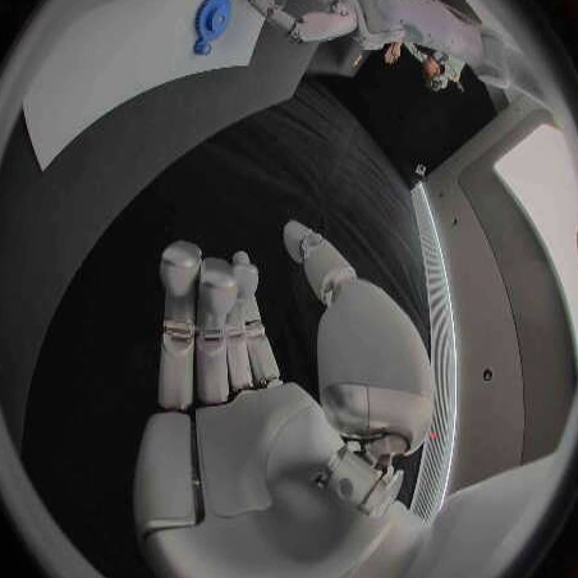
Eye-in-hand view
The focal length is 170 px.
**Along the viewing direction, how far away is the point at (207,146)?
Options: 19.9 centimeters | 32.3 centimeters**
32.3 centimeters

**Which is the more distant of the point at (397,294) and the point at (146,210)?
Options: the point at (397,294) | the point at (146,210)**
the point at (397,294)

**Along the viewing direction, how far away is the point at (357,257)?
Options: 211.3 centimeters | 305.4 centimeters | 146.2 centimeters | 101.2 centimeters**
101.2 centimeters

**Which is further into the scene, the point at (195,129) or the point at (166,143)?
Options: the point at (195,129) | the point at (166,143)**
the point at (195,129)

